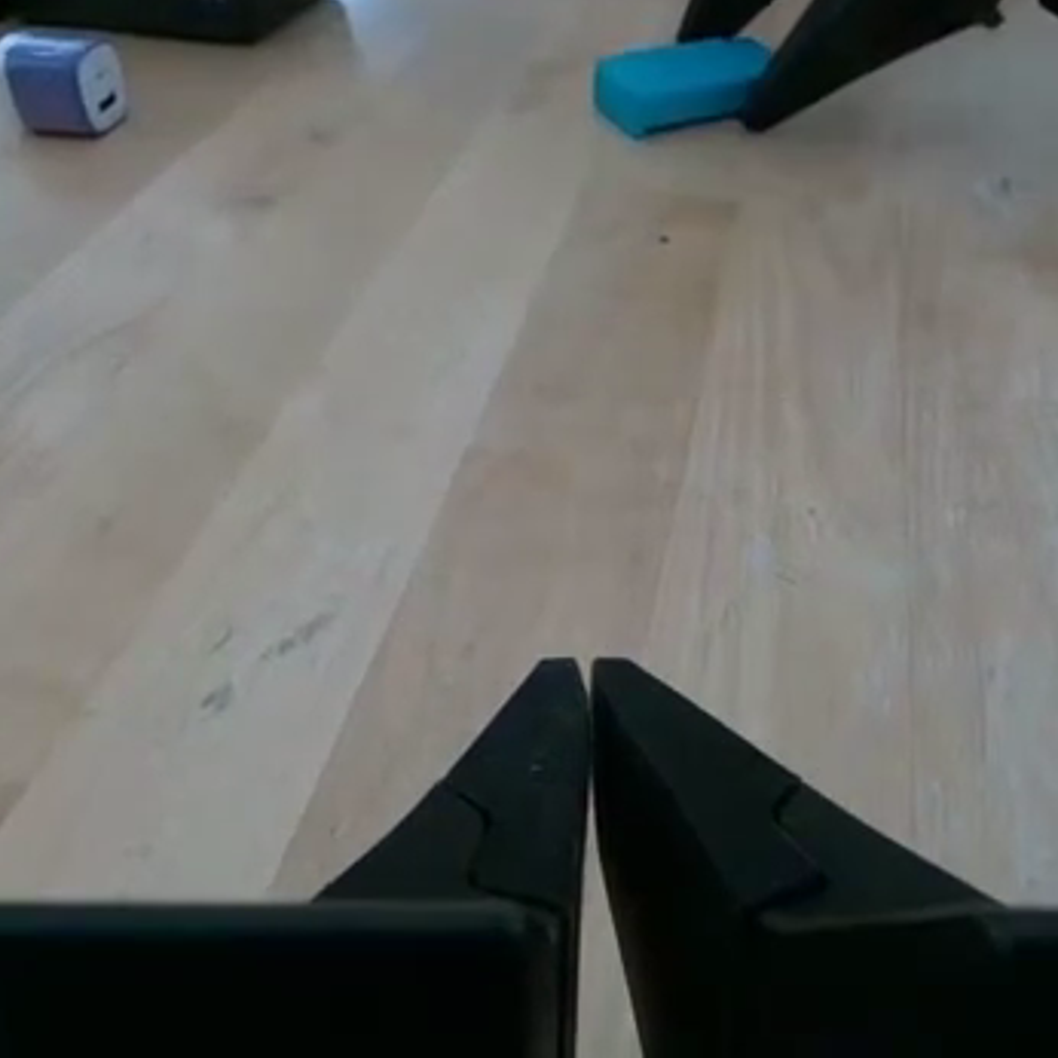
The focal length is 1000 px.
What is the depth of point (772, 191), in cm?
30.3
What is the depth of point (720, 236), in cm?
28.3
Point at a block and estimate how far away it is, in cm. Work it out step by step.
Location: (671, 84)
Edge pixels: (598, 100), (764, 72)
Size in the image = √((764 − 598)² + (100 − 72)²) = 168 px
True size ≈ 5.6 cm
Distance = focal length × true size ÷ size in the image = 1000 × 5.6 ÷ 168 = 33.3 cm
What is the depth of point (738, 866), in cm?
6.2
